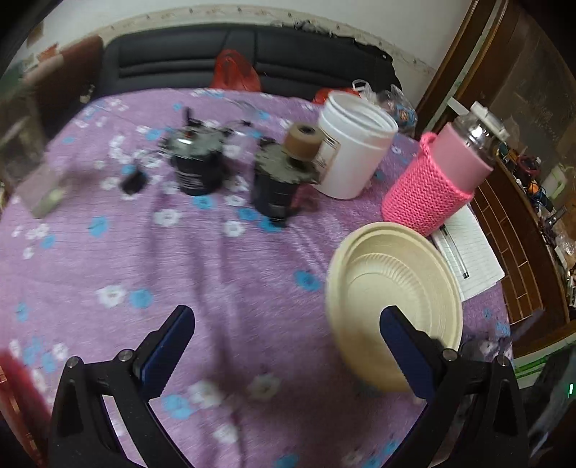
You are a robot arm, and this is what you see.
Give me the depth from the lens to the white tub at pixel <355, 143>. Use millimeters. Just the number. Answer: 193
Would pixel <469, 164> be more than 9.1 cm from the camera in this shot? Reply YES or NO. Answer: YES
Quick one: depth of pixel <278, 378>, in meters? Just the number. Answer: 0.150
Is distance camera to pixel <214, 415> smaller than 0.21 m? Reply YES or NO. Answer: YES
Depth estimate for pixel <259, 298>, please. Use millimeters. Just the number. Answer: 180
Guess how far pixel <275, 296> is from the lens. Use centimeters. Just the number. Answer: 18.5
